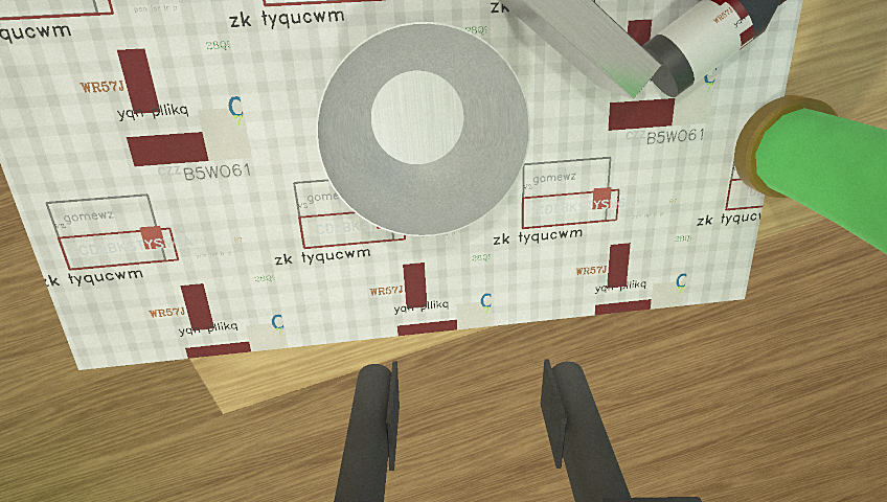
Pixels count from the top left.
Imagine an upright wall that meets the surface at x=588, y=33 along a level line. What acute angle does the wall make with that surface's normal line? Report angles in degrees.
0
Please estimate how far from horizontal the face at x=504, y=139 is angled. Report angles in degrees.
63
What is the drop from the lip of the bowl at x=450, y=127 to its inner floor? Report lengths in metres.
0.069
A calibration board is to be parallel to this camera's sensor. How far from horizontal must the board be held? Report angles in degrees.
25
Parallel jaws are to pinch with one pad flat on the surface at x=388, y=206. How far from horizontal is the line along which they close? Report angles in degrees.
25
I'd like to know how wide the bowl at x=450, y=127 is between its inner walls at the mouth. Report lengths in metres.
0.151
